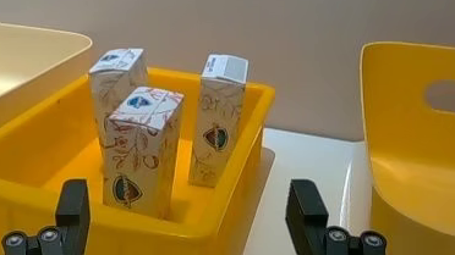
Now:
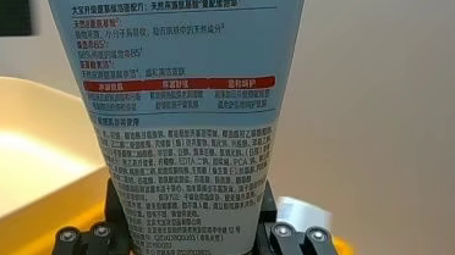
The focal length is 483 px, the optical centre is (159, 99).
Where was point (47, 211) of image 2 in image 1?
[12, 106]
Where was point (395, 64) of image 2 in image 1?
out of view
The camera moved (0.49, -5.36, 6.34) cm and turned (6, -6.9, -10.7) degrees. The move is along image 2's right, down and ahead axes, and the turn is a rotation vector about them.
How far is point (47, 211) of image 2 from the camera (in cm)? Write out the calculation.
Match in image 1: (12, 106)
Lens distortion: small
With the camera's turn undone = (12, 106) rotated by (-6, 6.9, 10.7) degrees = (69, 134)
Disparity in y = 134 - 211 = -77 px
Pixels from centre = 134 - 99 = 35 px
Depth = (focal length × move down - pixels from centre × move ahead) / disparity = (483 × (-5.36) - 35 × 6.34) / (-77) = (-2588.88 - 221.9) / (-77) = -2810.78 / (-77) = 36.5 cm
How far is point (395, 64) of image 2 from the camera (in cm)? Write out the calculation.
Match in image 1: out of view, so can't triangulate
Estimated depth ≈ 39.2 cm
